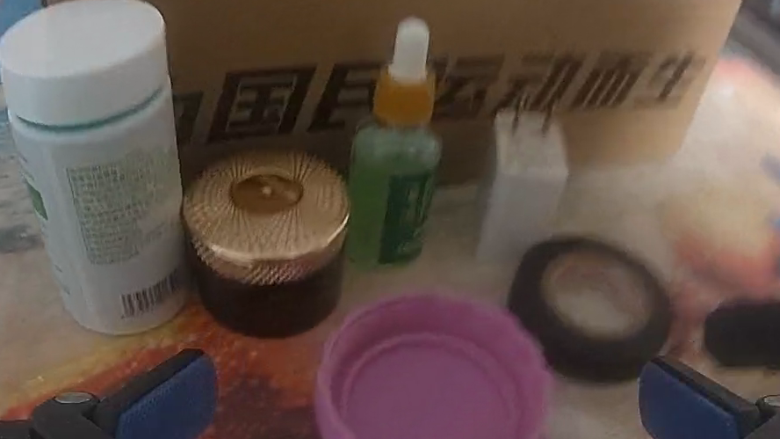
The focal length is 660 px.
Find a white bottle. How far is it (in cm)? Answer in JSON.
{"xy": [93, 162], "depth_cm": 16.2}
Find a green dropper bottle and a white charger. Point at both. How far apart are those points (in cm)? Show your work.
Green dropper bottle: pixel (396, 162), depth ≈ 22.1 cm
White charger: pixel (523, 188), depth ≈ 24.0 cm
Offset across the image ≈ 4.6 cm
Depth offset = 24.0 - 22.1 = 1.9 cm
Distance = √(offset across the image² + depth offset²) = √(4.6² + 1.9²) = 5.0 cm
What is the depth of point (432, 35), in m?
0.235
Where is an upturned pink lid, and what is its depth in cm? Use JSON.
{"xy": [436, 408], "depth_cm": 19.8}
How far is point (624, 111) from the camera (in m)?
0.302
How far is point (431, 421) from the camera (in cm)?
19.4
